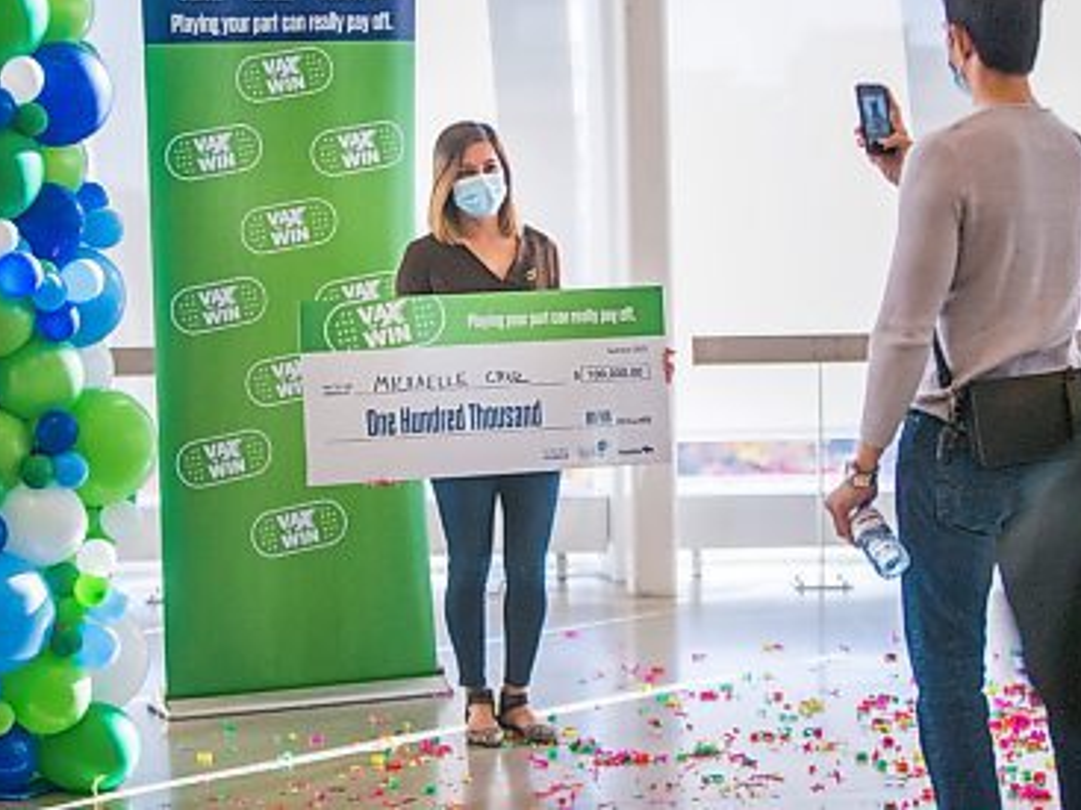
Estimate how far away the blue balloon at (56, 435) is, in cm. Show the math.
Edges: (54, 410), (54, 456)
Real size ≈ 10.3 cm
Size in the image = 456 - 410 = 46 px
Focal length ≈ 2020 px
Distance = focal length · real size / size in the image = 2020 · 10.3 / 46 = 452.3 cm
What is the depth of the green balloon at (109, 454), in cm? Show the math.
Edges: (114, 388), (114, 503)
Real size ≈ 26.3 cm
Size in the image = 503 - 388 = 115 px
Distance = focal length · real size / size in the image = 2020 · 26.3 / 115 = 462.0 cm
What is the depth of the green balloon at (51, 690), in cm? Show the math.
Edges: (0, 694), (91, 694)
Real size ≈ 20.5 cm
Size in the image = 91 - 0 = 91 px
Distance = focal length · real size / size in the image = 2020 · 20.5 / 91 = 455.1 cm
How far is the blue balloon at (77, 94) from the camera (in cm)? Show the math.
Edges: (68, 41), (68, 146)
Real size ≈ 23.4 cm
Size in the image = 146 - 41 = 105 px
Distance = focal length · real size / size in the image = 2020 · 23.4 / 105 = 450.2 cm
